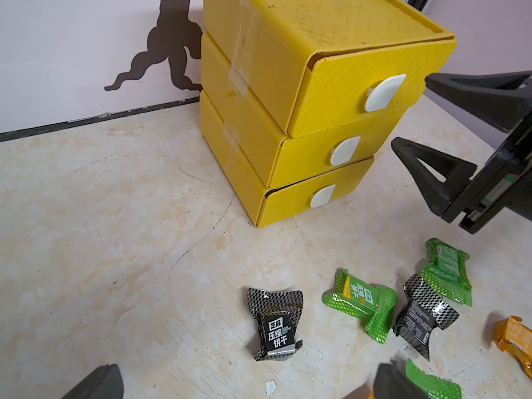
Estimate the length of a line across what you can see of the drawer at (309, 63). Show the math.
Physical size ≈ 21.8 cm
Edges: (230, 63), (444, 63)
Size in the image = 444 − 230 = 214 px
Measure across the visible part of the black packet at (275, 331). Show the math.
Physical size ≈ 7.2 cm
Edges: (275, 291), (275, 359)
Size in the image = 359 − 291 = 68 px
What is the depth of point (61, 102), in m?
0.441
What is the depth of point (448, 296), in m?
0.366
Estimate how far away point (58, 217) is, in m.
0.345
